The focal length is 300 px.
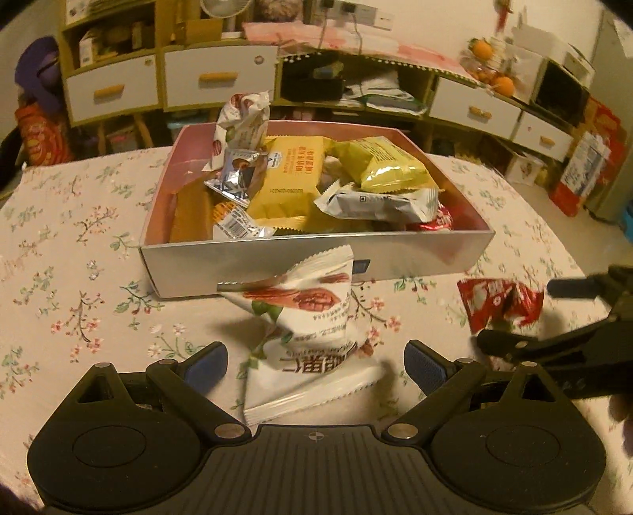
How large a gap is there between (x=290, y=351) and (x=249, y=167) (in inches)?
6.03

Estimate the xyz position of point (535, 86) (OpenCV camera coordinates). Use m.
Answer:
(0.935, -0.805, 0.812)

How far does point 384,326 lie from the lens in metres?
0.188

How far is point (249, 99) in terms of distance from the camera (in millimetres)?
217

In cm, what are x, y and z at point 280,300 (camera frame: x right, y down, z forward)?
(-1.7, 1.2, 13.5)

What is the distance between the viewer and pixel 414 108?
0.914 meters

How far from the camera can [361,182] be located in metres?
0.202

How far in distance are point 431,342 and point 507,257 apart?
158 mm

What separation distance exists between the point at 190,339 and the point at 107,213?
176 millimetres

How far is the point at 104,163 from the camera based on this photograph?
0.294m

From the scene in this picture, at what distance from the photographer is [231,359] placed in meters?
0.162

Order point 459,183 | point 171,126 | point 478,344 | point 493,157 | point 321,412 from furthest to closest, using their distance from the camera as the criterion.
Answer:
1. point 493,157
2. point 171,126
3. point 459,183
4. point 478,344
5. point 321,412

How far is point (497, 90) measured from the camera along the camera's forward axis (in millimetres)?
934

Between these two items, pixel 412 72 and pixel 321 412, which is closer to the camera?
pixel 321 412

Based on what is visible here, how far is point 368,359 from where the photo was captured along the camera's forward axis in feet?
0.516

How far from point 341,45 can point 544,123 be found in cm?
100.6

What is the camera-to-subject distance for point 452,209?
24.8cm

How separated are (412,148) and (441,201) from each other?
3.25 inches

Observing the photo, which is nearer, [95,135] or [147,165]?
[147,165]

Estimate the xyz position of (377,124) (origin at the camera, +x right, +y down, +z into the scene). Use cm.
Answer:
(22.4, -56.0, 99.1)

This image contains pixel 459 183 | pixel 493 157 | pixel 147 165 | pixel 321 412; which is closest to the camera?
pixel 321 412

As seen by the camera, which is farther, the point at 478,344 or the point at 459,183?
the point at 459,183

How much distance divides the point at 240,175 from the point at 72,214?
200 mm
